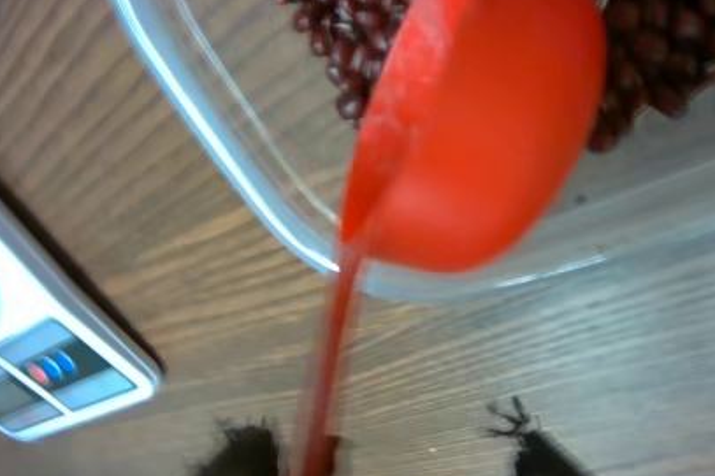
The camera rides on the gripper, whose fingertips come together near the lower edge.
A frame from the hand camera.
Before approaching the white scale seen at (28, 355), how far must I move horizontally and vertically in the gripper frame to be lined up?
193 mm left and 99 mm down
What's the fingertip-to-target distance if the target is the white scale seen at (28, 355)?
274 mm
